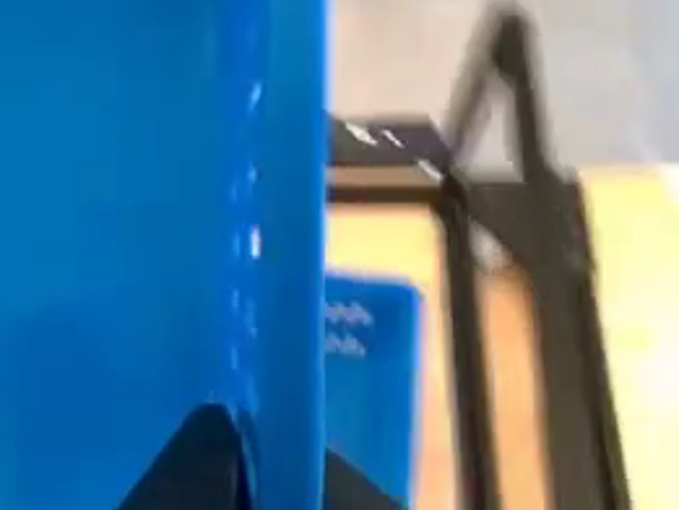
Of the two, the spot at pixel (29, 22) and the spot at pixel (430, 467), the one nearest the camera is the spot at pixel (29, 22).
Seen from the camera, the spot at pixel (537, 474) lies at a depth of 38.1 centimeters.
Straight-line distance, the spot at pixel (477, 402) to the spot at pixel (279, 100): 34.1 centimeters.
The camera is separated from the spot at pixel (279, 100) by 6.6 centimeters.
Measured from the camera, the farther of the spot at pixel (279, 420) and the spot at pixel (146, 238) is the spot at pixel (146, 238).
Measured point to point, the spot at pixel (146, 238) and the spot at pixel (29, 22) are 5.2 centimeters apart.
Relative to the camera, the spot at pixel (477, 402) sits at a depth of 39.2 centimeters.
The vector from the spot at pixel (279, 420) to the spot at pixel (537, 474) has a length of 33.7 centimeters.
